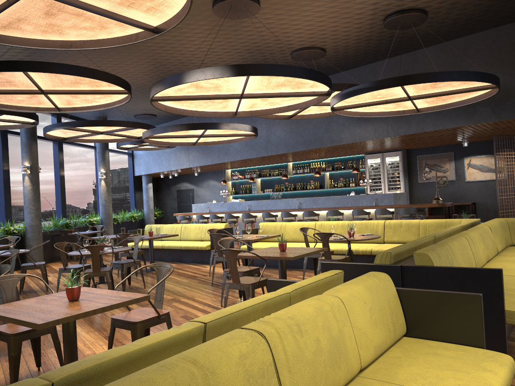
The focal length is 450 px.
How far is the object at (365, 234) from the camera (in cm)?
738.3
